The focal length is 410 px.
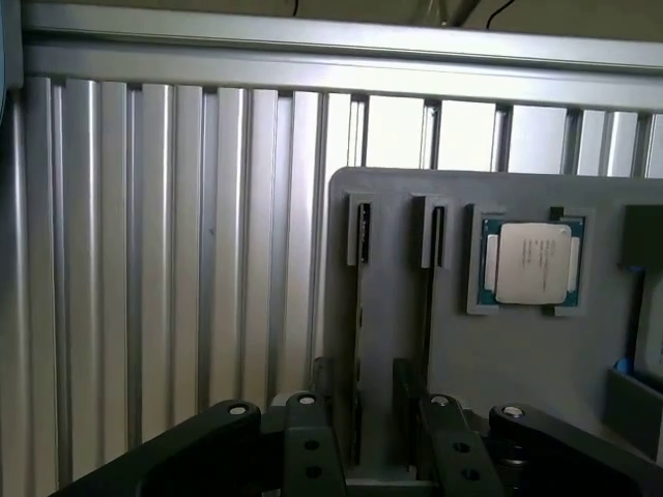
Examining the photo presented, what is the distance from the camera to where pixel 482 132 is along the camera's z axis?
221 mm

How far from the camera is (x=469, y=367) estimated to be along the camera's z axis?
0.225m

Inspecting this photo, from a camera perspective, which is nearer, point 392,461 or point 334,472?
point 334,472

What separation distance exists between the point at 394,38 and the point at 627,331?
0.206 meters

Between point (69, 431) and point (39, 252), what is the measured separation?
105 millimetres

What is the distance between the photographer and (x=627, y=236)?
21.6cm

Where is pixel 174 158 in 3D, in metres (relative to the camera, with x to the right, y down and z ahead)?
(-0.084, -0.051, 0.219)

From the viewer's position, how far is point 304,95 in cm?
21.7

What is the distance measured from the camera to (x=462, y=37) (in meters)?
0.215

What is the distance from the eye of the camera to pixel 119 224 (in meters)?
0.222

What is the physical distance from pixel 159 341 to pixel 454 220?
175 millimetres

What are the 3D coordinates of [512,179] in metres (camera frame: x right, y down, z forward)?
(0.097, -0.039, 0.216)

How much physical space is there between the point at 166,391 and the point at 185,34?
194 mm

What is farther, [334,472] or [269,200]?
[269,200]

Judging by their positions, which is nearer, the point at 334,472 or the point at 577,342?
the point at 334,472

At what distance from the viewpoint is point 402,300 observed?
22.1cm

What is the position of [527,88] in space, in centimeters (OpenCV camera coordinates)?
(10.7, -8.9, 21.9)

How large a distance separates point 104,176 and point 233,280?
0.294 feet

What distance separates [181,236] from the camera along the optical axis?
223 mm

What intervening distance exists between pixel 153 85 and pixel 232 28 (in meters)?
0.051

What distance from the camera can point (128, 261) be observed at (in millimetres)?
224
